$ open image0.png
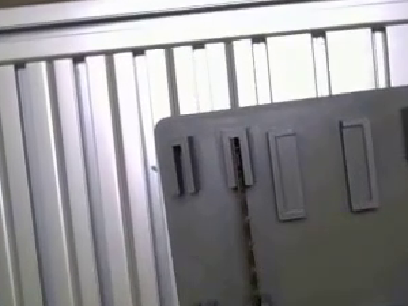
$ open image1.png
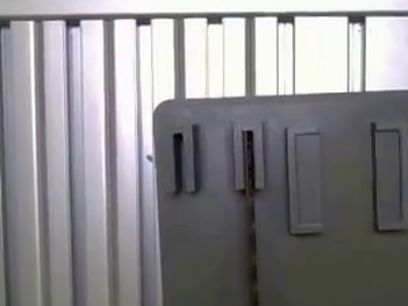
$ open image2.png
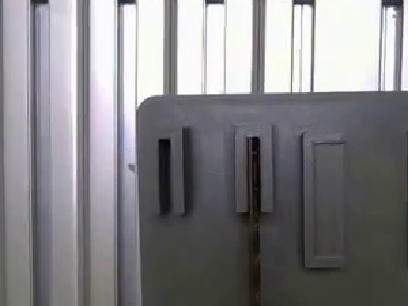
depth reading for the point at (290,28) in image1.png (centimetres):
30.1
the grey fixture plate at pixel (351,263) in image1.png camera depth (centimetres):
29.0
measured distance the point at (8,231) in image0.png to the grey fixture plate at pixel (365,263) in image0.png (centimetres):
23.9
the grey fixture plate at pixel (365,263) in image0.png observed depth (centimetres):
34.2
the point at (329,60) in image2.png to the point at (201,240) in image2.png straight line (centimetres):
9.8
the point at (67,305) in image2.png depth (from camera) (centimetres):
25.1
